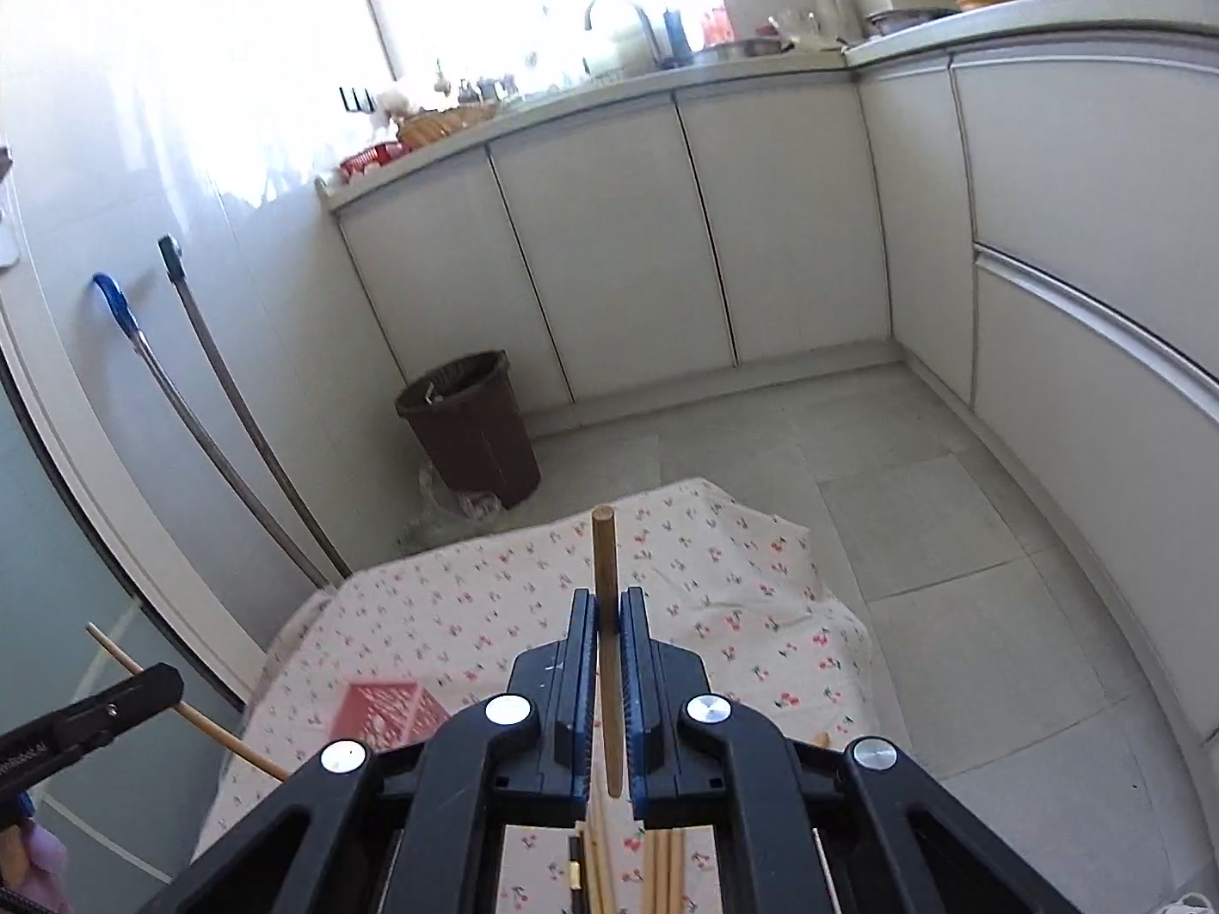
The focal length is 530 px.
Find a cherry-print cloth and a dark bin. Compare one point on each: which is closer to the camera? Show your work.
Cherry-print cloth: at (729, 578), depth ≈ 46.2 cm
Dark bin: at (462, 411), depth ≈ 99.9 cm
Depths: 46.2 < 99.9
Answer: cherry-print cloth
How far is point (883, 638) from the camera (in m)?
0.64
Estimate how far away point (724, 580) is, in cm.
46.2
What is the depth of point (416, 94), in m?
1.31
